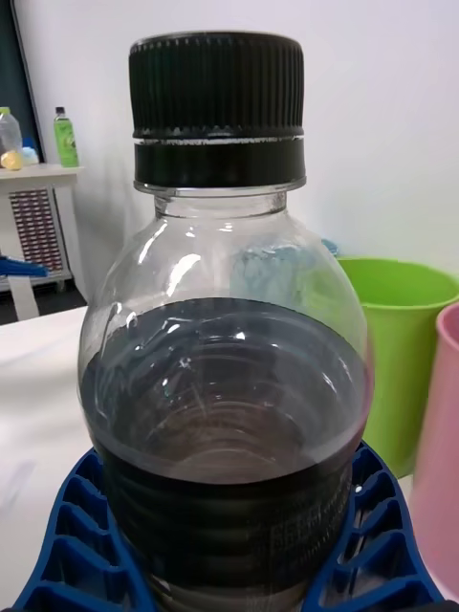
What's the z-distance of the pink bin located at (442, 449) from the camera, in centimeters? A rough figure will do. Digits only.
30
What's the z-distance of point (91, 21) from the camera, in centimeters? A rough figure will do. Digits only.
129
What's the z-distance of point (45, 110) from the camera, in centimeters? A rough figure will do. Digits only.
229
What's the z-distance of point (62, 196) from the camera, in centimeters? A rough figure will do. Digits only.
269
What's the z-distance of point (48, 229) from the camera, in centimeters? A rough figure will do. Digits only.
310
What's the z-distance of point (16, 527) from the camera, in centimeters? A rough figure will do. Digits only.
39
